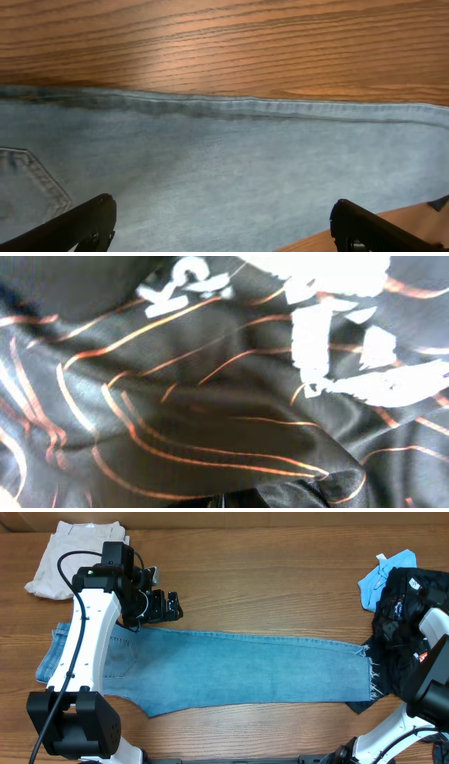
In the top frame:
claw tip to the stitched back pocket located at (31, 182) distance (cm): 21.3
